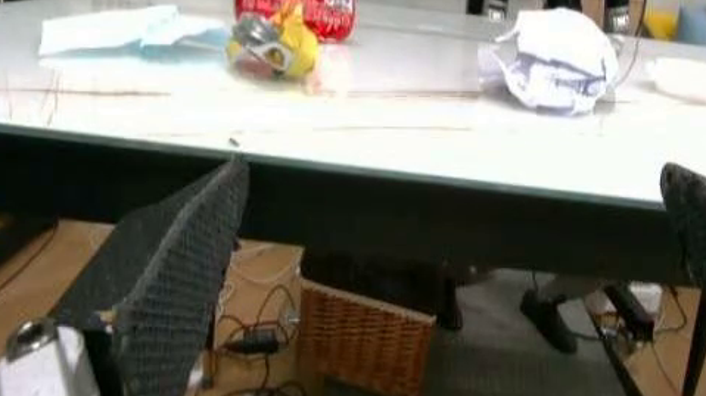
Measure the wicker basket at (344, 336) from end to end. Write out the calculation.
Real size ≈ 28.5 cm
Edge pixels: (300, 324), (425, 360)
Size in pixels = sqrt((425 - 300)^2 + (360 - 324)^2) = 130 px
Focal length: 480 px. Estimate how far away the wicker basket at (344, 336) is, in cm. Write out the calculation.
Distance from the camera = focal length * real size / size in pixels = 480 * 28.5 / 130 = 105.2 cm
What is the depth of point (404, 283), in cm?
109.5
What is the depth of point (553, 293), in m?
1.349
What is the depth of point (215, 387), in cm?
121.9
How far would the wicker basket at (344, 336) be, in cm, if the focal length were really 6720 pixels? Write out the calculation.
Distance from the camera = focal length * real size / size in pixels = 6720 * 28.5 / 130 = 1473.2 cm
